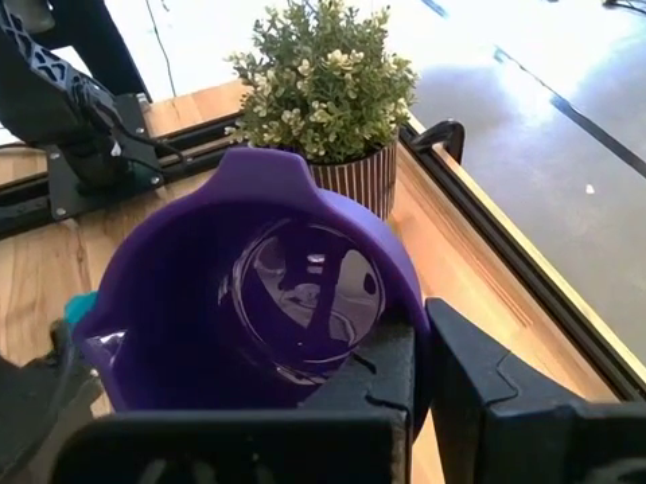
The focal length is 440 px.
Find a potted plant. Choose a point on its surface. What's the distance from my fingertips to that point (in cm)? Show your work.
Where the fingertips would meet: pixel (420, 318), depth ≈ 10.9 cm
Potted plant: pixel (326, 101), depth ≈ 35.4 cm
Ahead = object depth − fingertip depth = 35.4 − 10.9 = 24.5 cm
Right of the fingertips ≈ -5.3 cm
Down from the fingertips ≈ -13.5 cm
Distance = √(ahead² + right² + down²) = √(24.5² + (-5.3)² + (-13.5)²) = 28.5 cm
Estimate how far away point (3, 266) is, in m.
0.48
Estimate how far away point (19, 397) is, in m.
0.23
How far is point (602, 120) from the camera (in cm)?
208.3
